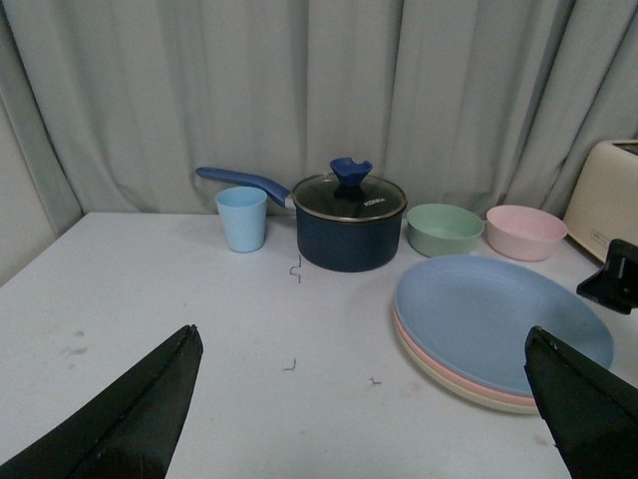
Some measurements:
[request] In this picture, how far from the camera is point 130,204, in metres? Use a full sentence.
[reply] Seen from the camera, point 130,204 lies at a depth of 0.711 m.
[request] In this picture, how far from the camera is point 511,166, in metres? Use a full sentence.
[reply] Seen from the camera, point 511,166 lies at a depth of 0.655 m.
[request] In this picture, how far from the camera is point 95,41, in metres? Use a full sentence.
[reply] Seen from the camera, point 95,41 lies at a depth of 0.545 m.
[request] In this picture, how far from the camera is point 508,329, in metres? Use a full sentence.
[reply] Seen from the camera, point 508,329 lies at a depth of 0.463 m.
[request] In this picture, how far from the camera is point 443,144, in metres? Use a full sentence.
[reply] Seen from the camera, point 443,144 lies at a depth of 0.623 m.
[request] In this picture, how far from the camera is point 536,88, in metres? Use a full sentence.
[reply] Seen from the camera, point 536,88 lies at a depth of 0.591 m.
